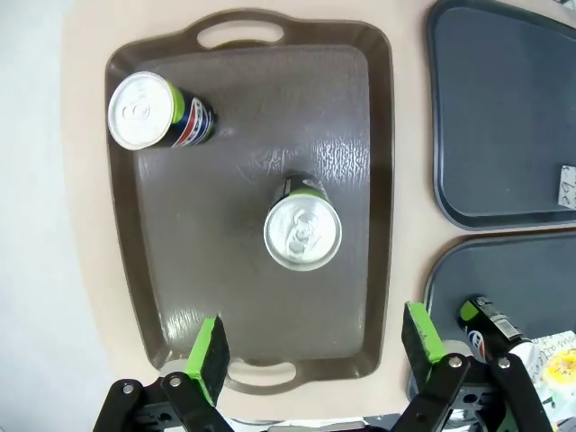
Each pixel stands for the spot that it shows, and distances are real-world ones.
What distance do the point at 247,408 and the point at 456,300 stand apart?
318mm

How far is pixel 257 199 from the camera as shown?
1.080 ft

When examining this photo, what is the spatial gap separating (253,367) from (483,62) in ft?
1.490

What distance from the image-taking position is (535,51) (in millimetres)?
271

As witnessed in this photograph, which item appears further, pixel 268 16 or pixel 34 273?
pixel 34 273

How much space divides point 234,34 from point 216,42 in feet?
0.065

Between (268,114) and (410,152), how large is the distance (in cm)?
14.9

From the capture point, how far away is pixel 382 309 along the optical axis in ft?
1.123

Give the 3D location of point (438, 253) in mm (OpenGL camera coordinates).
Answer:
(171, -37, -342)

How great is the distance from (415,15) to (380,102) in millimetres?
110

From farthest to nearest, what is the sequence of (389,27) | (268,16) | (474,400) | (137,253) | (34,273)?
1. (34,273)
2. (137,253)
3. (389,27)
4. (268,16)
5. (474,400)

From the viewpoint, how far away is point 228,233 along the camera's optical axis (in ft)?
1.115

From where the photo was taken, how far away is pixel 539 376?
33.8 cm

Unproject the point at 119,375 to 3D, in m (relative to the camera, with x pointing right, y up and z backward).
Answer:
(-0.257, -0.237, -0.413)

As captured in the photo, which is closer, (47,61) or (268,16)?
(268,16)

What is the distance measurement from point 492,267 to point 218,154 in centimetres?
34.6

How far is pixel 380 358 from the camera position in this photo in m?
0.355

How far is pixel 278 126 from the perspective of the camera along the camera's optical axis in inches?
12.20

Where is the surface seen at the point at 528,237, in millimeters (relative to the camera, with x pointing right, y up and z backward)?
(302, -21, -331)

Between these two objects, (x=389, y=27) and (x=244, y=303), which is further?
(x=244, y=303)

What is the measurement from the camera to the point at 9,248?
367 mm

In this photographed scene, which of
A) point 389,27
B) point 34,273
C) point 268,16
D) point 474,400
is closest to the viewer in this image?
point 474,400

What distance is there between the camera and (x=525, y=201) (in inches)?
12.65
